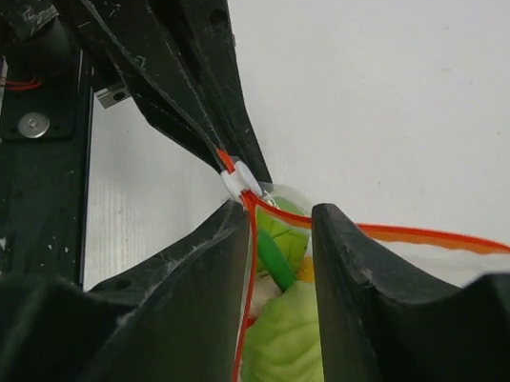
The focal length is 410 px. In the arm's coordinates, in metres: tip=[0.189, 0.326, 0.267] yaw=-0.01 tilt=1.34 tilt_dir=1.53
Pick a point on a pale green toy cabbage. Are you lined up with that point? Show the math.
Pale green toy cabbage: pixel (281, 366)
Where the gripper would land if lowered straight down: (243, 302)
Error right in the image: about 0.018 m
Error up in the image: about -0.052 m
Image right, in the arm's axes = (cos(yaw), sin(yaw)) = (cos(-0.01), sin(-0.01)) = (1.000, -0.010)
Image up, in the arm's axes = (-sin(yaw), cos(yaw)) = (0.010, 1.000)
Move = error right * image right + error up * image up = 0.018 * (1.000, -0.010) + (-0.052) * (0.010, 1.000) = (0.017, -0.052) m
Goal = tip + move = (0.189, 0.326) + (0.017, -0.052) = (0.206, 0.274) m
Length of the move = sqrt(0.017^2 + (-0.052)^2) = 0.055 m
Lined up (within 0.02 m)? 0.055 >= 0.02, so no
